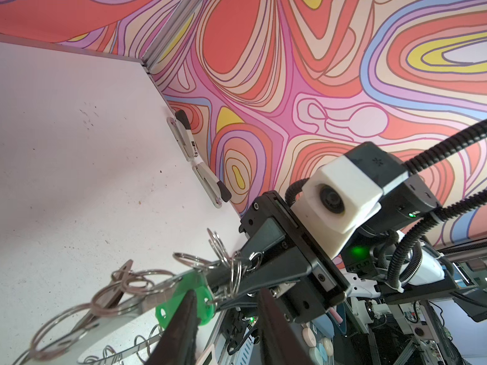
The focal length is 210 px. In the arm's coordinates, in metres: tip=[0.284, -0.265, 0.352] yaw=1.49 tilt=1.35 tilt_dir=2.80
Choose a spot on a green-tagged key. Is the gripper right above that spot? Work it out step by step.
Green-tagged key: pixel (202, 290)
Going straight down, the gripper lands at: (24, 361)
Gap right in the picture ≈ 0.000 m
Gap up in the picture ≈ 0.009 m
Picture right, in the arm's axes = (cos(yaw), sin(yaw)) = (cos(1.49), sin(1.49)) = (0.081, 0.997)
Picture up, in the arm's axes = (-sin(yaw), cos(yaw)) = (-0.997, 0.081)
Move = gap right × picture right + gap up × picture up = 0.000 × (0.081, 0.997) + 0.009 × (-0.997, 0.081) = (-0.009, 0.001) m
New position = tip + move = (0.284, -0.265) + (-0.009, 0.001) = (0.275, -0.264) m
Length of the move = √((-0.009)² + 0.001²) = 0.009 m
Lined up (within 0.02 m)? 0.009 < 0.02, so yes
